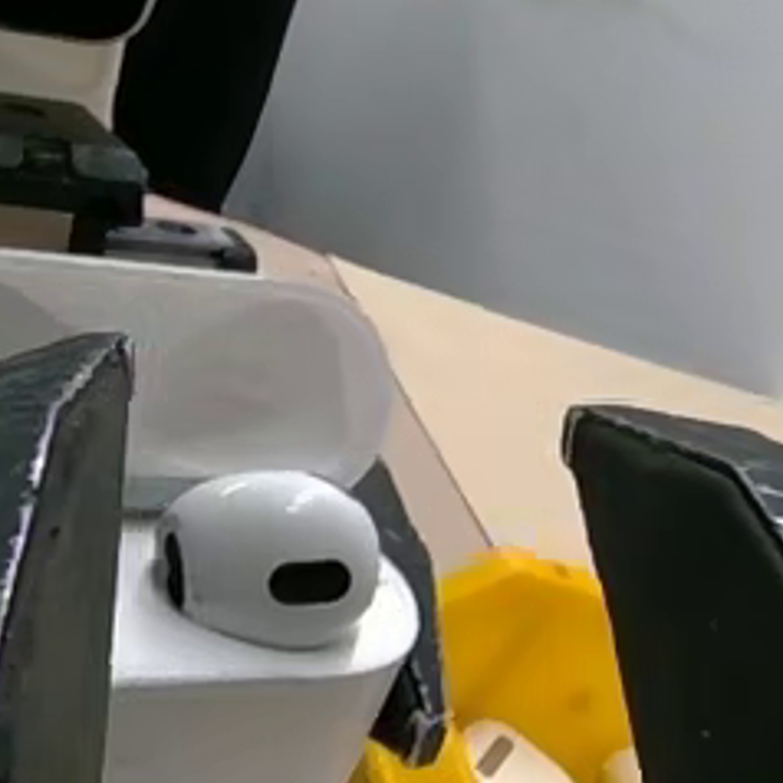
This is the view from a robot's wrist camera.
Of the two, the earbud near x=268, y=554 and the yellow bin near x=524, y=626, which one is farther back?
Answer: That's the yellow bin.
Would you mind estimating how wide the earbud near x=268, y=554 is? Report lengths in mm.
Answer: Something like 19 millimetres.
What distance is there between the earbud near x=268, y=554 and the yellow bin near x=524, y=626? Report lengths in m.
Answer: About 0.290 metres apart.
